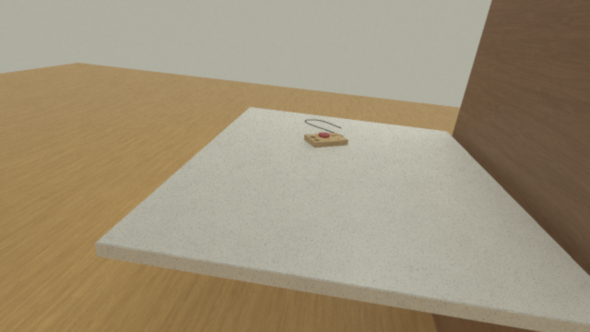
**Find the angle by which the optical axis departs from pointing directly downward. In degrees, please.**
roughly 67 deg

